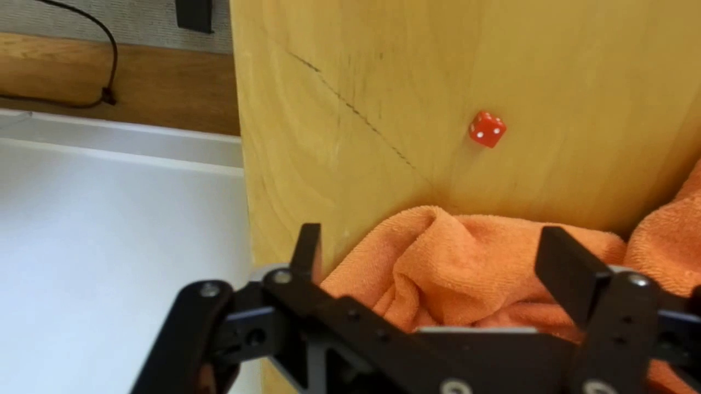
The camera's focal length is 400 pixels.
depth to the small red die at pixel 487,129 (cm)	23.9
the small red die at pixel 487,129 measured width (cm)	1.9
